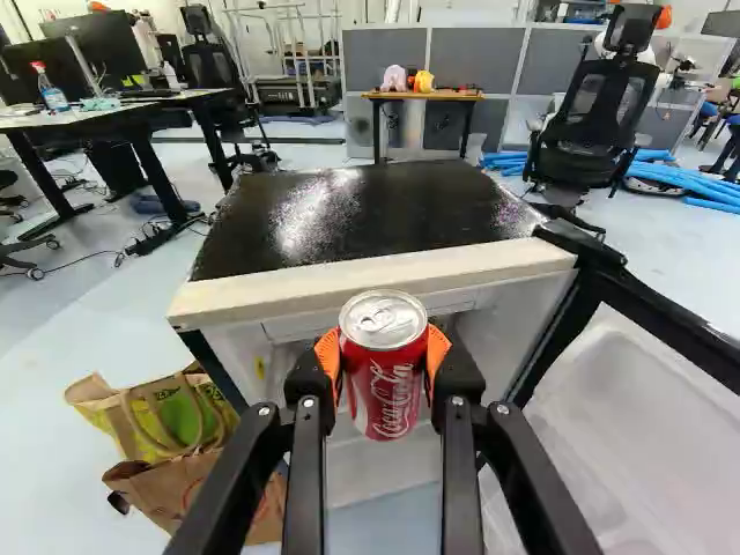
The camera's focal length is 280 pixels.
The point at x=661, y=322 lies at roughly 25.6 centimeters from the camera.
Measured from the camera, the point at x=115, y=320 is 132.5 centimeters away.
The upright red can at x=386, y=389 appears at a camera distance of 17.7 centimeters.
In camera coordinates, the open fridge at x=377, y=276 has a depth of 28.4 centimeters.
